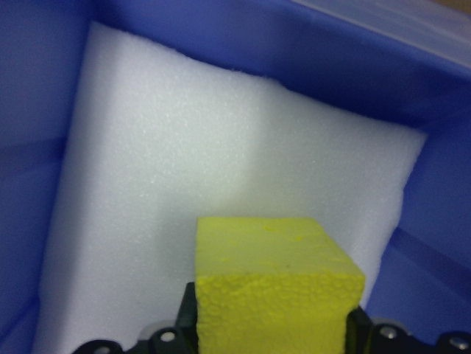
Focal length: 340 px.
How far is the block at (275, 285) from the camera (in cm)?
11.6
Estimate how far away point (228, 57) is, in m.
0.160
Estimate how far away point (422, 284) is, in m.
0.160
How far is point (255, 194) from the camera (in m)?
0.177
